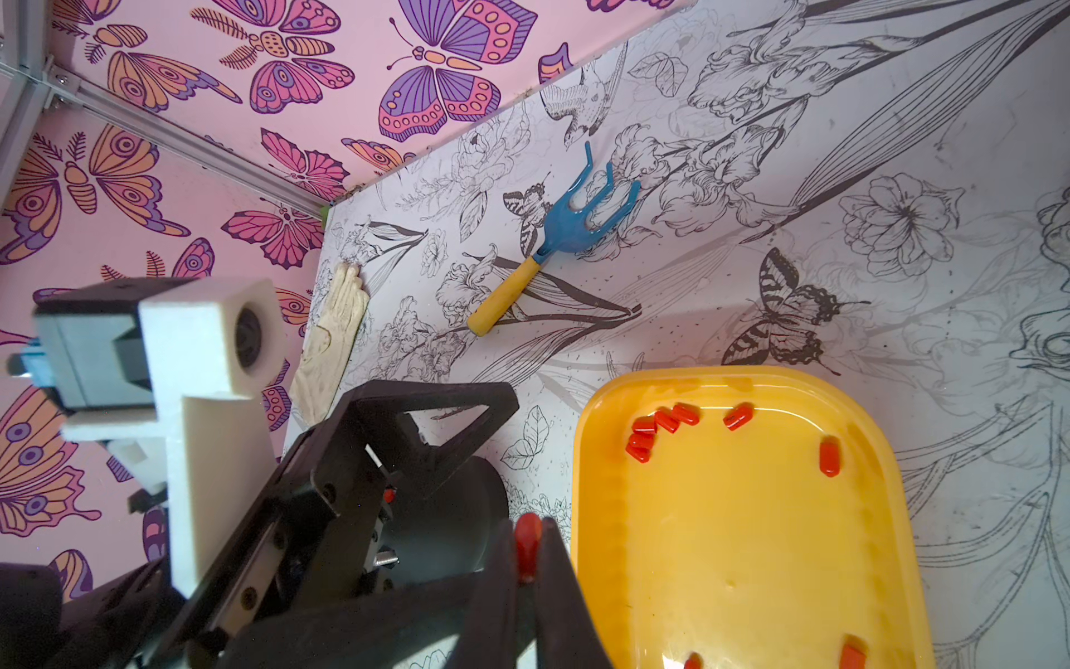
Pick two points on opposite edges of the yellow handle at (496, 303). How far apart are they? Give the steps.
Real span ~ 9.7 cm
Edge pixels: (472, 331), (535, 261)
Span in the image = sqrt((535 - 472)**2 + (331 - 261)**2) = 94 px
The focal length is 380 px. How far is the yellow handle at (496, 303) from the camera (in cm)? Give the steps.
Depth = focal length * real span / span in the image = 380 * 9.7 / 94 = 39.2 cm
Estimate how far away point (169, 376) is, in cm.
10.2
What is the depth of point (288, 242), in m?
0.765
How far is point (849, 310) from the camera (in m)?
0.241
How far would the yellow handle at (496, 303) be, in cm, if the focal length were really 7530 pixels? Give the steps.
Depth = focal length * real span / span in the image = 7530 * 9.7 / 94 = 777.0 cm
